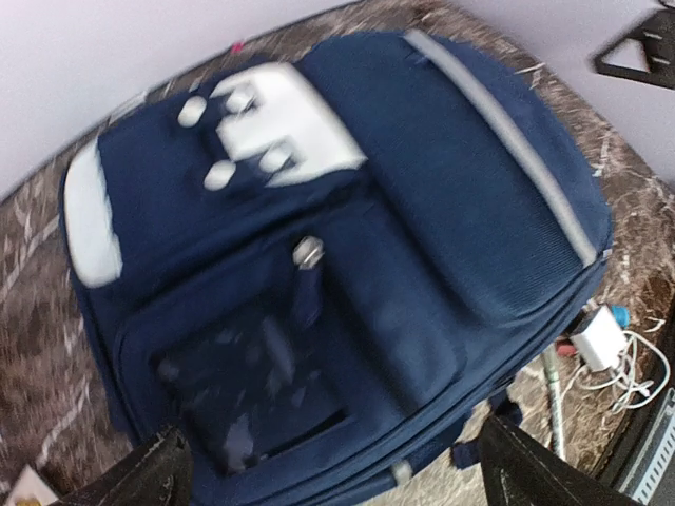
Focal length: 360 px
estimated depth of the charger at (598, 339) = 28.9 centimetres
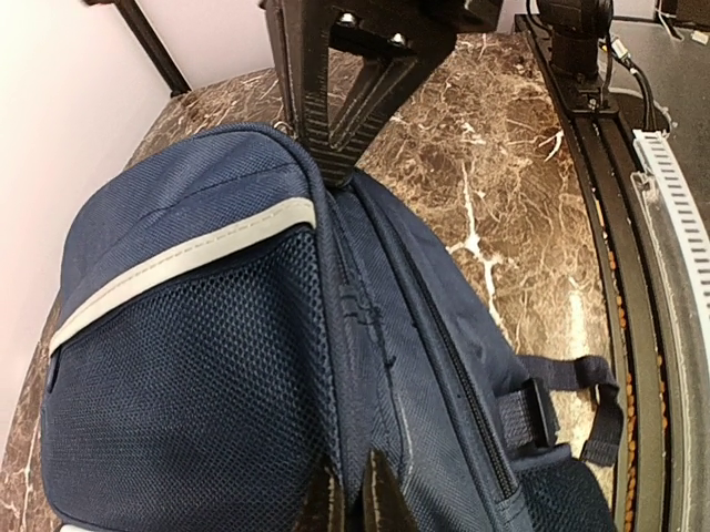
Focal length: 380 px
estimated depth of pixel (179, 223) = 12.0 centimetres
